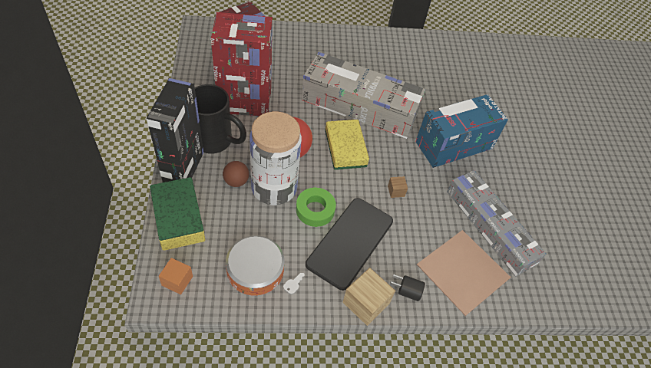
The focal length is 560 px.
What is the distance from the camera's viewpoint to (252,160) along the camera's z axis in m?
0.836

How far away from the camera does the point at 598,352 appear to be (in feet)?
4.973

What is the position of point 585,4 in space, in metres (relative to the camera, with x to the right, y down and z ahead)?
(1.132, -0.781, 2.435)

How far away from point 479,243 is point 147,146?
121.4cm

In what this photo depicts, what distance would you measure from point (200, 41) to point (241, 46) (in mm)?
270

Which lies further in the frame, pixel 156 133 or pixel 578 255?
pixel 578 255

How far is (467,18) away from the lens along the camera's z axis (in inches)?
90.83

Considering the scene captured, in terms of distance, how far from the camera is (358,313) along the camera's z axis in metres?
0.800

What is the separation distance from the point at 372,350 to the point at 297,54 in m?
0.796

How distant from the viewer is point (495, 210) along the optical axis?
2.943ft

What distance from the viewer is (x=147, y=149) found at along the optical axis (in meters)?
1.772

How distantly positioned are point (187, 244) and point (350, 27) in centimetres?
59.8

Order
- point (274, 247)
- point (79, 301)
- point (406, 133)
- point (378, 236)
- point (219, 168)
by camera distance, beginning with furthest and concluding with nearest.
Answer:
point (79, 301) → point (406, 133) → point (219, 168) → point (378, 236) → point (274, 247)

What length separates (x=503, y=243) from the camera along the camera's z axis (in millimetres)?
866

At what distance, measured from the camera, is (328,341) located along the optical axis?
1.465m

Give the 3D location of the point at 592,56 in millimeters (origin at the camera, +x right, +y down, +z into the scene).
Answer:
(573, -274, 1200)

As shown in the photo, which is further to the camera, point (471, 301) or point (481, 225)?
point (481, 225)
